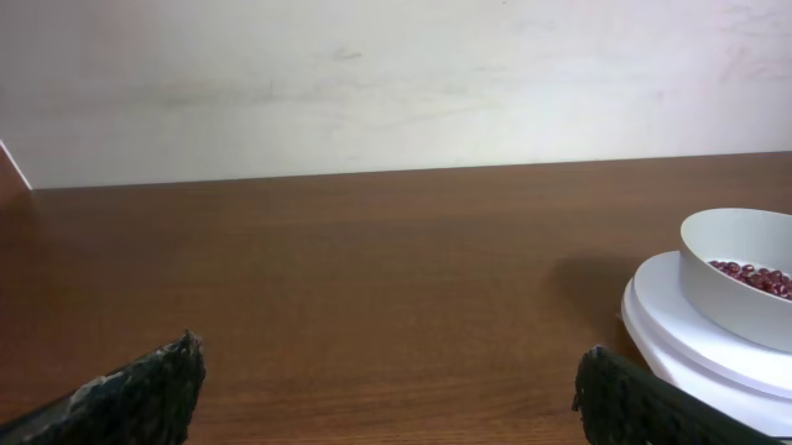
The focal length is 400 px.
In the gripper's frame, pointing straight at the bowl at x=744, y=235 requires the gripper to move down.
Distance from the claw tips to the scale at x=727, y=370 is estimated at 26.4cm.
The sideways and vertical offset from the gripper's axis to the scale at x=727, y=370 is 20.7cm right and 12.0cm down.
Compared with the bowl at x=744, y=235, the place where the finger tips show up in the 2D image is lower.
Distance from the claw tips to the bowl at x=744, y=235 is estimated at 35.1cm.
